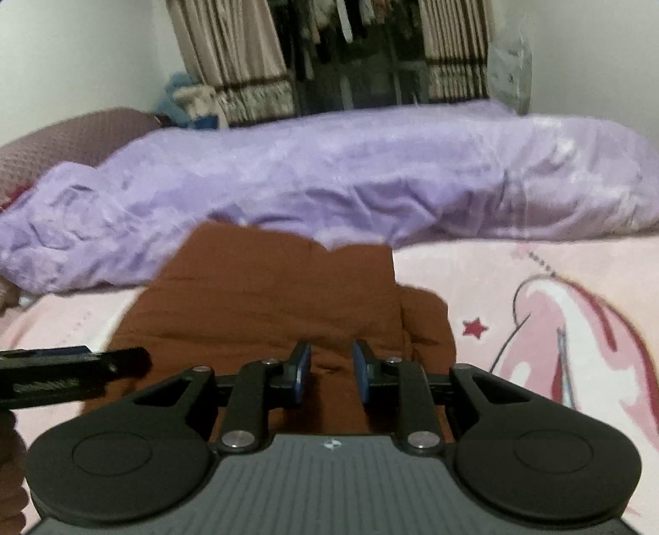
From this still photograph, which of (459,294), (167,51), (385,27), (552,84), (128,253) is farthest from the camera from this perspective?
(385,27)

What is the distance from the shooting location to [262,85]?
2.003m

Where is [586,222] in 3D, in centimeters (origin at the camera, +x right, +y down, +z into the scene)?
(37.4, -6.8, 34.3)

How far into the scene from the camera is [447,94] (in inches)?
77.56

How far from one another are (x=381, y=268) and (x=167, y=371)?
16.6 cm

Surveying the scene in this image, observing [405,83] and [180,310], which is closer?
[180,310]

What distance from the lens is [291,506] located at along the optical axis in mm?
39

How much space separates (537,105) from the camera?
165.7 centimetres

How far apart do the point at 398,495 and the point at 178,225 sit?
0.544 meters

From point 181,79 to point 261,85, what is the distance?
78.4 centimetres

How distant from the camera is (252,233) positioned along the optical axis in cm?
29.9

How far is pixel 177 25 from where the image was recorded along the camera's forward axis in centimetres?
187.7

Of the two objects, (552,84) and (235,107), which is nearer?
(552,84)

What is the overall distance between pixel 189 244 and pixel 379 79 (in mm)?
3302

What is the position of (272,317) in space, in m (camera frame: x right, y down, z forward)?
(-0.037, 0.032, 0.199)

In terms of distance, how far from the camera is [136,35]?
1.676 metres

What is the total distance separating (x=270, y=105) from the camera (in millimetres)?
2075

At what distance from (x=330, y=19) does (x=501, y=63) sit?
156.3 cm

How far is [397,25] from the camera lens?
2429 mm

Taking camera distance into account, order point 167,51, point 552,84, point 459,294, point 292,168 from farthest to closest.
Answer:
point 167,51
point 552,84
point 292,168
point 459,294

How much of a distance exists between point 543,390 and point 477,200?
0.270 m

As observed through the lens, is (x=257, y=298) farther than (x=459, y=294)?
No

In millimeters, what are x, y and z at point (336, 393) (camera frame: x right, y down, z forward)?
(3, 58, 137)
